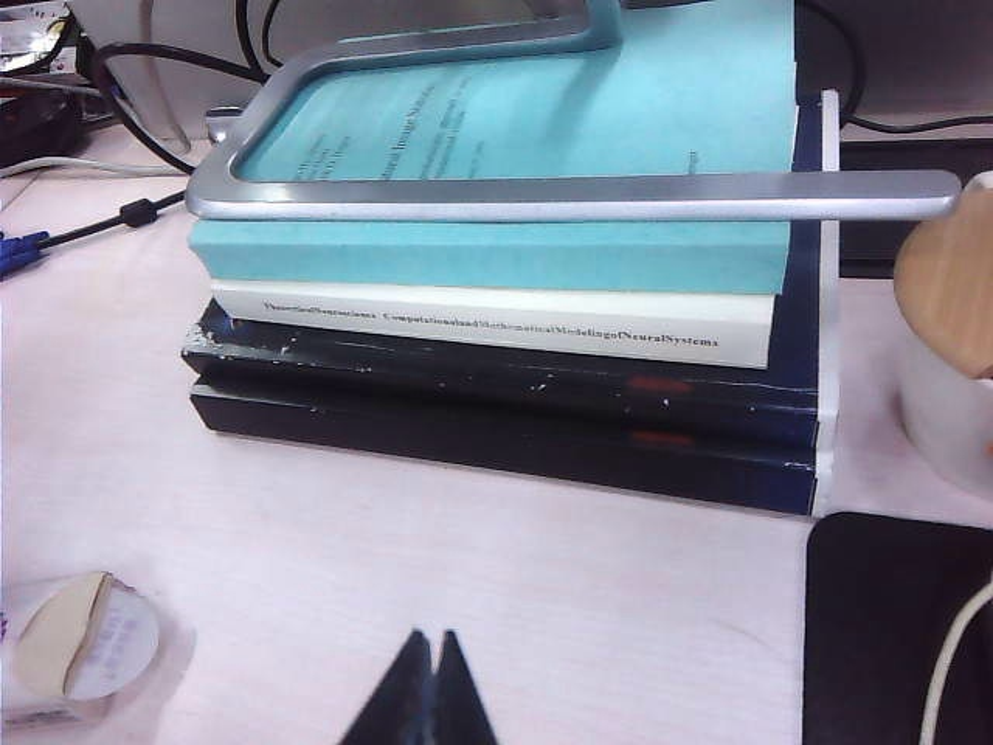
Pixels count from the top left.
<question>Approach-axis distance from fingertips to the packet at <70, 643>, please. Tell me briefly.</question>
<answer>About 113 mm.</answer>
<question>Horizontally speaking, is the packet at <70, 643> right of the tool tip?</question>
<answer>No.</answer>
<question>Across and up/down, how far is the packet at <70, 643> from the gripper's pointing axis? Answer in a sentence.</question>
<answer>Move the gripper 162 mm to the left and 152 mm down.</answer>
